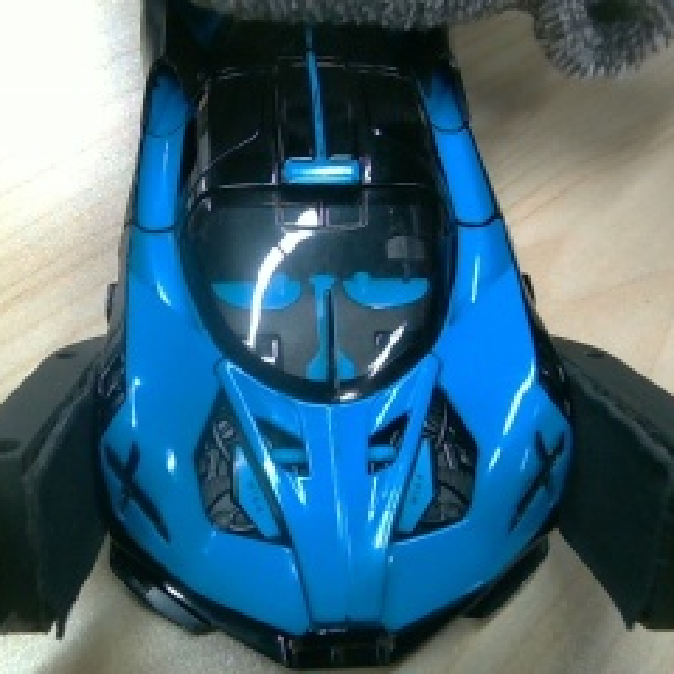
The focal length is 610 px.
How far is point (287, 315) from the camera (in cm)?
8.2
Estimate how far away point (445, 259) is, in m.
0.086
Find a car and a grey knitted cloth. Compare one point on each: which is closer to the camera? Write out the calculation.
Car: pixel (332, 417), depth ~ 7.6 cm
Grey knitted cloth: pixel (596, 35), depth ~ 11.9 cm
Comparison: 7.6 < 11.9
Answer: car
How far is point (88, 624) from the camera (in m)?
0.094
